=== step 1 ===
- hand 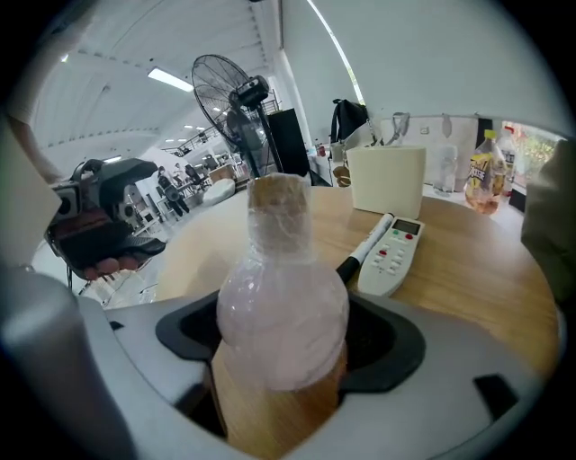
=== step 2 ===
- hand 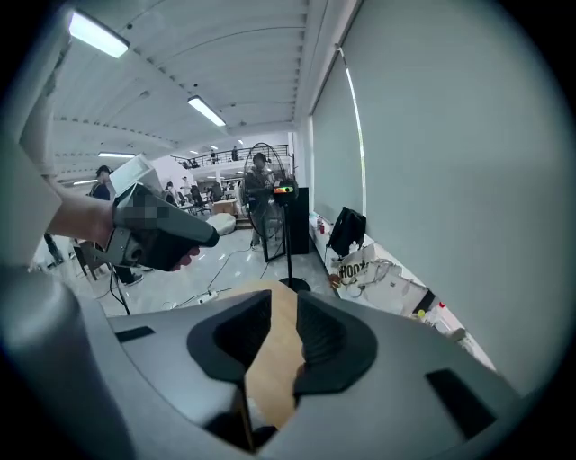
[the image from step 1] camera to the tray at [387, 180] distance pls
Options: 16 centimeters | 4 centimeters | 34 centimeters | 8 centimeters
16 centimeters
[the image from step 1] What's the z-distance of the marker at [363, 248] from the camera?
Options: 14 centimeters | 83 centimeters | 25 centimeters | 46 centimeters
14 centimeters
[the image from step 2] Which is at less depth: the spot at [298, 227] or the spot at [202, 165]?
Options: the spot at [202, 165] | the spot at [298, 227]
the spot at [298, 227]
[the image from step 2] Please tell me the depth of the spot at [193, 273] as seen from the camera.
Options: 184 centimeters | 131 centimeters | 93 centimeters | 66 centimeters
184 centimeters
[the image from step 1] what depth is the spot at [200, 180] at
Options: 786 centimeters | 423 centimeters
423 centimeters
